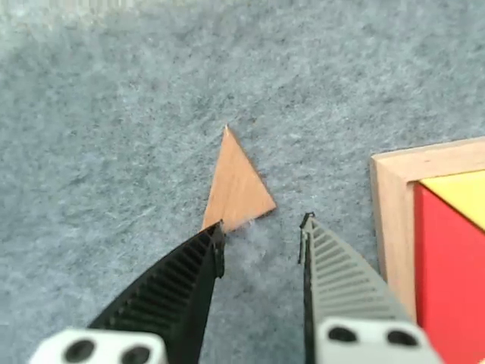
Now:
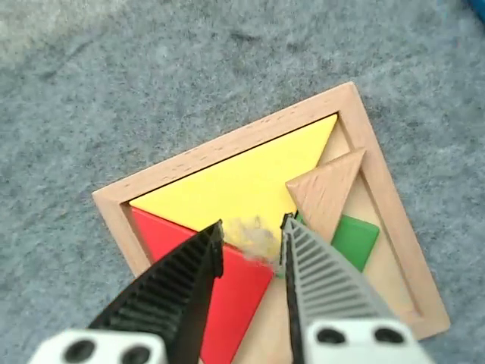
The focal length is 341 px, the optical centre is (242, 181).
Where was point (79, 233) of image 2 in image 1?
[318, 202]
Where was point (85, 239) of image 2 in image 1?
[323, 210]
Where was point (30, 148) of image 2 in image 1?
[297, 83]
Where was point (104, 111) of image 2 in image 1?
[415, 58]
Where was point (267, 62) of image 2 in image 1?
out of view
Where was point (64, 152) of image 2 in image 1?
[341, 98]
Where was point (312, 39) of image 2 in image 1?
out of view
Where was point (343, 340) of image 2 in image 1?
on the gripper
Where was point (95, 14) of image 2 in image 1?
out of view
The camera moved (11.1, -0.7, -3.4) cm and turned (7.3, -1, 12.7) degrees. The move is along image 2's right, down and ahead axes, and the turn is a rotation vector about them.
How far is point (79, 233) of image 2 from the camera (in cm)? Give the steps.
In image 1: (318, 202)
Lens distortion: small
Without the rotation = (318, 202) rotated by (-7.3, 1, -12.7) degrees = (333, 228)
Disparity in x = 333 - 79 = 254 px
Pixels from centre = 333 - 242 = 91 px
Depth = (focal length × move right - pixels from centre × move ahead) / disparity = (341 × 11.1 - 91 × (-3.4)) / 254 = (3785.1 - (-309.4)) / 254 = 4094.5 / 254 = 16.1 cm
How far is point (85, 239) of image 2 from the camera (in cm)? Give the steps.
In image 1: (323, 210)
Lens distortion: small
Without the rotation = (323, 210) rotated by (-7.3, 1, -12.7) degrees = (340, 235)
Disparity in x = 340 - 85 = 255 px
Pixels from centre = 340 - 242 = 98 px
Depth = (focal length × move right - pixels from centre × move ahead) / disparity = (341 × 11.1 - 98 × (-3.4)) / 255 = (3785.1 - (-333.2)) / 255 = 4118.3 / 255 = 16.2 cm
